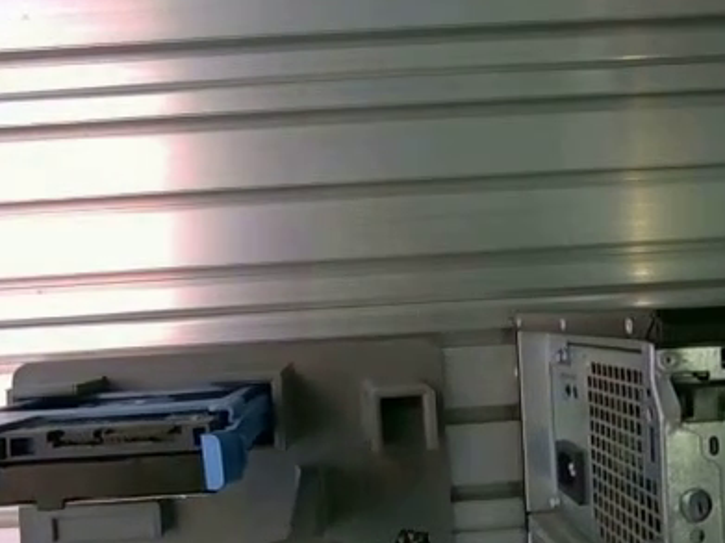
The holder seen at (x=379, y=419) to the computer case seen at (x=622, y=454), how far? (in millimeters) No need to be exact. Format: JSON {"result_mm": 106}
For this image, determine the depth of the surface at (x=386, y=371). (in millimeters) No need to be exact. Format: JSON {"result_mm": 371}
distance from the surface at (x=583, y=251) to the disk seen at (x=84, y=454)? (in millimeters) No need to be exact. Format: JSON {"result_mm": 268}
